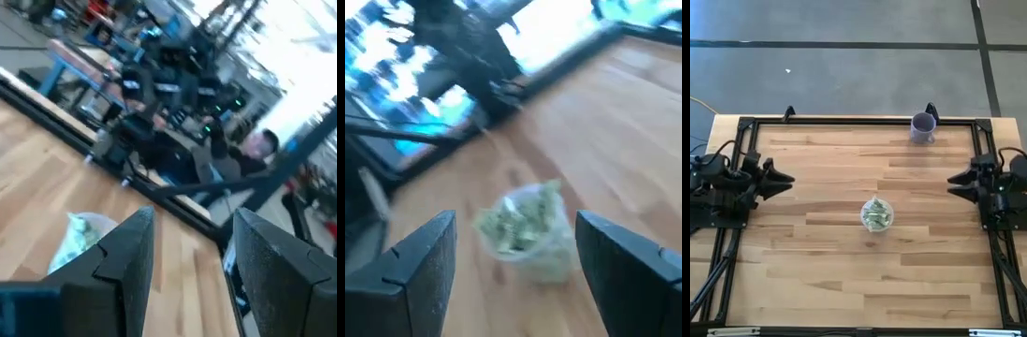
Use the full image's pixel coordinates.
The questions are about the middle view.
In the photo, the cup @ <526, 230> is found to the right of the gripper.
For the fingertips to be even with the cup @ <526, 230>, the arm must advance 20.0 centimetres.
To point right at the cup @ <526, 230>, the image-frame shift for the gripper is down.
